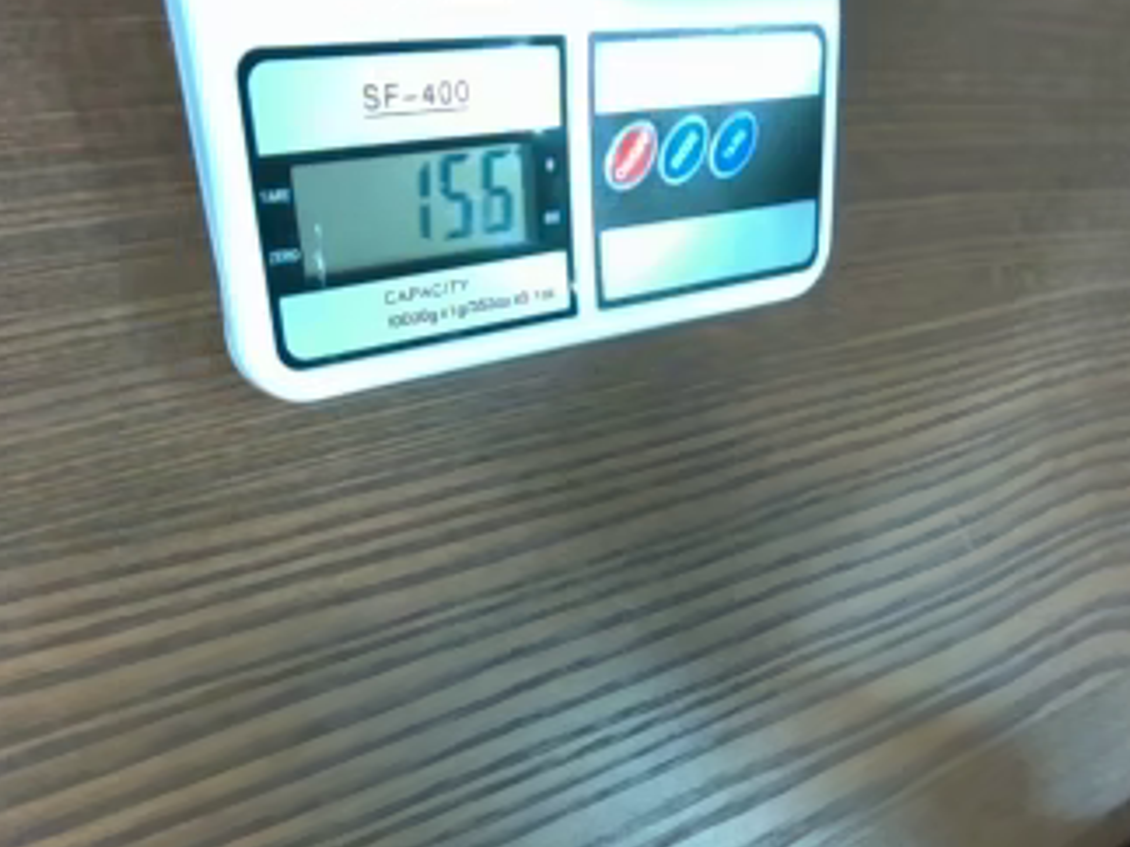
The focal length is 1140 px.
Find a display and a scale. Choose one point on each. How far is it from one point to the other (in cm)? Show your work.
Display: pixel (407, 208), depth: about 21.3 cm
Scale: pixel (516, 117), depth: about 22.0 cm
Gap across the image: about 2.8 cm
Depth gap = 22.0 - 21.3 = 0.7 cm
Straight-line distance = sqrt(gap across the image^2 + depth gap^2) = sqrt(2.8^2 + 0.7^2) = 2.9 cm
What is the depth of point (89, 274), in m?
0.201
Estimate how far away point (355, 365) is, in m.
0.216
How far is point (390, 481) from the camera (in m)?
0.243
